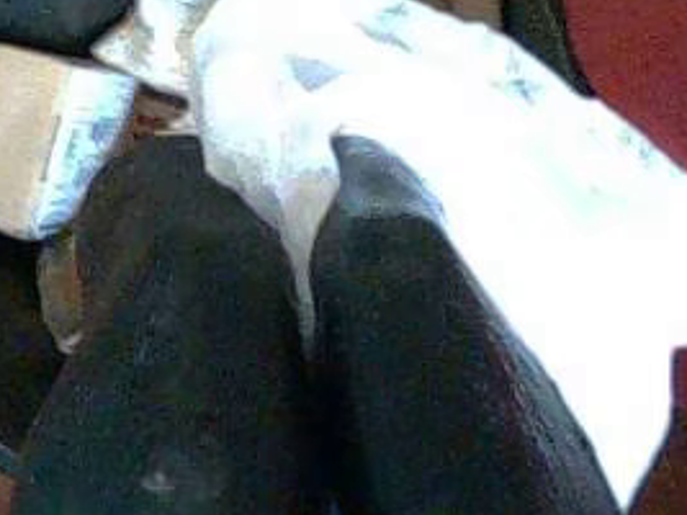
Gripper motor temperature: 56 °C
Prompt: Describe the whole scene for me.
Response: The view is blurry and cluttered, with two large dark shapes filling much of the lower part. Bright white crumpled material hangs between them and spreads out to the right. There is a tan box-like object on the left and a deep red area in the upper right.

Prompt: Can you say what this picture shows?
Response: Two dark, rounded shapes sit in front of a bright white, crumpled sheet-like material, with a tan box-like object to the left and a red surface to the right.

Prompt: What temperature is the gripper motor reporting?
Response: 56 °C

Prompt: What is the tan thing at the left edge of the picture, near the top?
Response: It looks like a cardboard box or package with a whitish label on it.

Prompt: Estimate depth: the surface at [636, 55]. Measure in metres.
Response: 0.317 m

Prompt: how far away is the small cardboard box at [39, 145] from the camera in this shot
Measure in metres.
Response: 0.485 m

